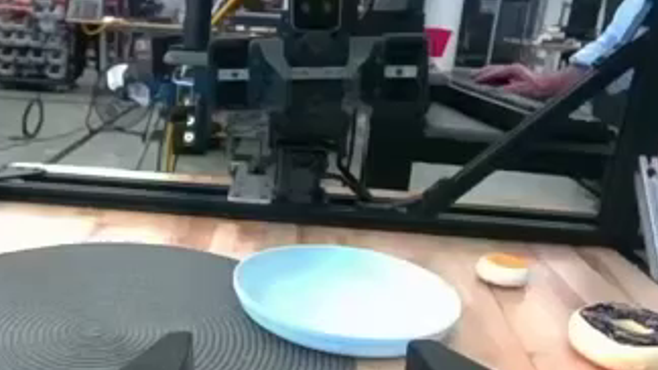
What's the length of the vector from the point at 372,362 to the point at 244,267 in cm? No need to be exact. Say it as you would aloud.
fourteen centimetres

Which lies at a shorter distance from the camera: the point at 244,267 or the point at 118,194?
the point at 244,267

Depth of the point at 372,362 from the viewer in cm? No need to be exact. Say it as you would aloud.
forty-five centimetres

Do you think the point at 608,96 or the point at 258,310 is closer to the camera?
the point at 258,310

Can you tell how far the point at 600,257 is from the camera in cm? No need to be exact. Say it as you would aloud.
seventy-three centimetres

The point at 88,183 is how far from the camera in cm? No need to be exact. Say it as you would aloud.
seventy-three centimetres

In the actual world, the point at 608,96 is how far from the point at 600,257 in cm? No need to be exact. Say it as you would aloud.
twenty-nine centimetres

